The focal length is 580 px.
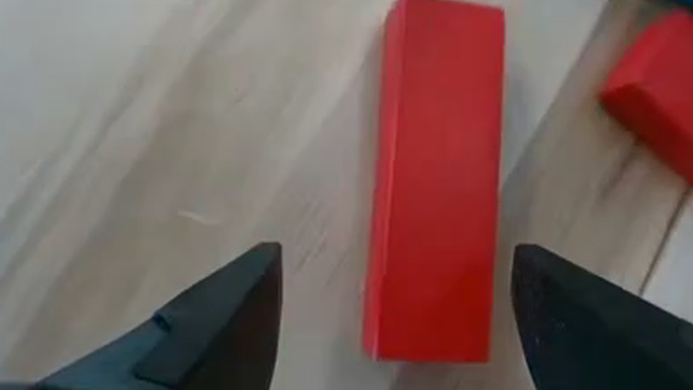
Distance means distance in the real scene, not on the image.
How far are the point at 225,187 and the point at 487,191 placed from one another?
0.185 ft

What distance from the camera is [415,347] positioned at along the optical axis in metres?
0.117

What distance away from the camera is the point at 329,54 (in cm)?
13.4

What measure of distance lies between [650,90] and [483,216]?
5.1 cm

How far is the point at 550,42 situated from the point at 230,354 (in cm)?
11.3

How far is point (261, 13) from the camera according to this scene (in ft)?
0.432

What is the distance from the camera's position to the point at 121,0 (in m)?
0.127

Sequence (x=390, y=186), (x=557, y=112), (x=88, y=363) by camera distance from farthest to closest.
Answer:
(x=557, y=112)
(x=390, y=186)
(x=88, y=363)

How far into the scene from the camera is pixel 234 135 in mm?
128

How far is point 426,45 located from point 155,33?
0.195 ft

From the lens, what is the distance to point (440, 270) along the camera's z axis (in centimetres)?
11.9

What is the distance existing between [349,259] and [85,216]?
0.186ft

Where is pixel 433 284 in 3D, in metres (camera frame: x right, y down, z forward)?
(0.018, 0.018, 0.118)

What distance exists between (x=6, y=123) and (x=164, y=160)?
0.108ft

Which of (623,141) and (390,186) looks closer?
(390,186)

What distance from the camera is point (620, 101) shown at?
137 millimetres

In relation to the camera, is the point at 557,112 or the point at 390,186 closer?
the point at 390,186

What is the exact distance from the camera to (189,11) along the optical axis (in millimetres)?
129

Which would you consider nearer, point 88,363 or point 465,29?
point 88,363

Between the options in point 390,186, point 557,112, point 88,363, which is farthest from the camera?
point 557,112

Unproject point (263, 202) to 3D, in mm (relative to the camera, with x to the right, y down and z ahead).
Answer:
(-18, 1, 128)

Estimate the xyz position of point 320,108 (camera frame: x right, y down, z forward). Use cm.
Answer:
(-0.6, -2.0, 13.2)

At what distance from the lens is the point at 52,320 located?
0.120 meters
